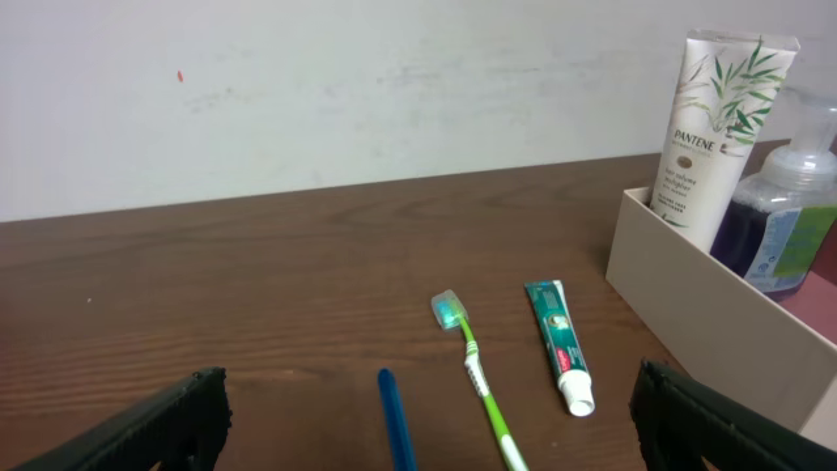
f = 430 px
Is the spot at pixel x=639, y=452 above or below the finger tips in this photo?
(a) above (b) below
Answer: b
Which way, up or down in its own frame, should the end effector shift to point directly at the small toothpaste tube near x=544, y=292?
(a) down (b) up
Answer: a
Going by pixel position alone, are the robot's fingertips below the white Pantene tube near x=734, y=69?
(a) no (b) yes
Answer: b
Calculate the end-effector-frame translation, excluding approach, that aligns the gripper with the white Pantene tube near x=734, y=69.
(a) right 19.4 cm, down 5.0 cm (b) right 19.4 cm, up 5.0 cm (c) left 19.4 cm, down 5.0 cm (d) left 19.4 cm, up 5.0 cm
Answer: b
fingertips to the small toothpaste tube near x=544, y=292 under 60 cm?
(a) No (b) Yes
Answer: b
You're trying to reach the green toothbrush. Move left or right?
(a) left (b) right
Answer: b
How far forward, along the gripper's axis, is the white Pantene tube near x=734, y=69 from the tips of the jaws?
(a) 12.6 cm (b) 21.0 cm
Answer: b
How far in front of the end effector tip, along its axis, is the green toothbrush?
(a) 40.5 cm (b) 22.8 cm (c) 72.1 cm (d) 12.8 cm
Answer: b
